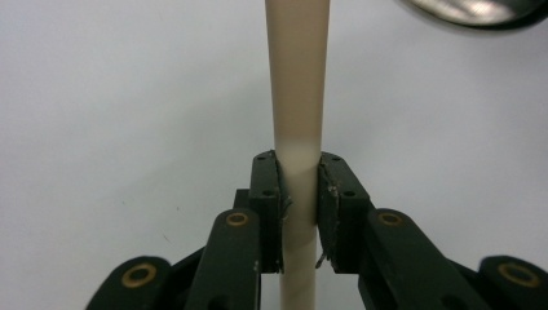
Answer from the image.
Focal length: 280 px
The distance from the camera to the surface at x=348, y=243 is 7.7 centimeters.
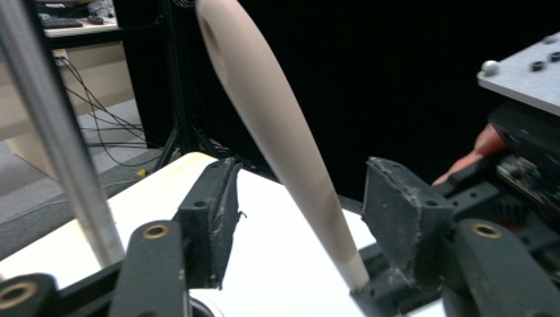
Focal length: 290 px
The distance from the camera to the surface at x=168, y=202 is 47.7 centimeters.
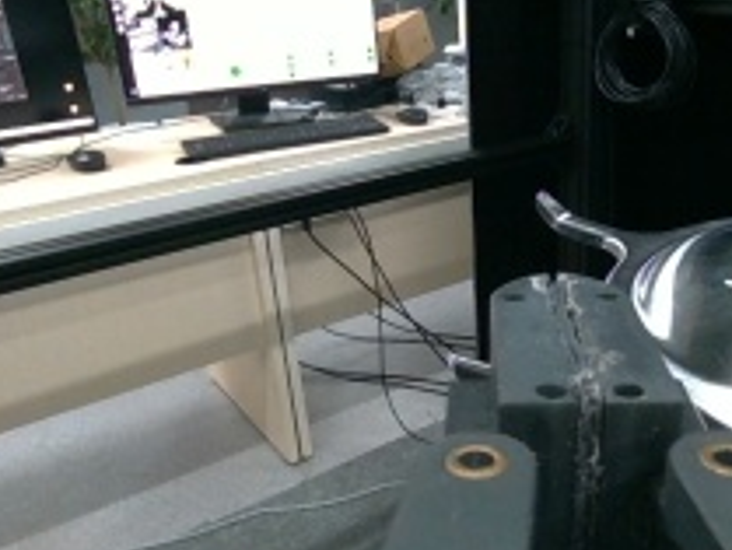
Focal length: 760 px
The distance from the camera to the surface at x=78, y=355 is 150.4 centimeters.
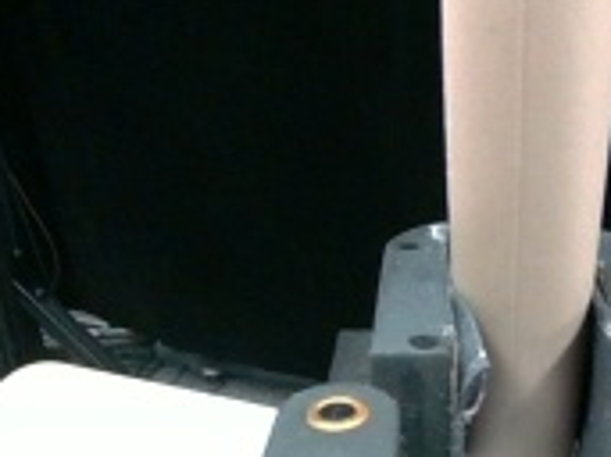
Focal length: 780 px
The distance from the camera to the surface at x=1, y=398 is 63.2 centimeters.
